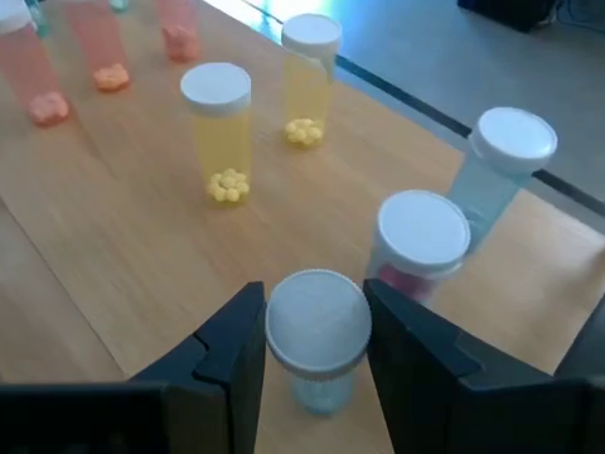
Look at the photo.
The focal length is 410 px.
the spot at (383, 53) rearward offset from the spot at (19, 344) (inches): 73.1
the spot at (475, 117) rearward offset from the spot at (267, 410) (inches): 67.9
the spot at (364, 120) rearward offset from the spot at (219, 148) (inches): 2.8
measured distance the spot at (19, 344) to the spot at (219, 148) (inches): 9.8
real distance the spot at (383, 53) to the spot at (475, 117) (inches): 24.1
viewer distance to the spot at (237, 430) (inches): 2.6
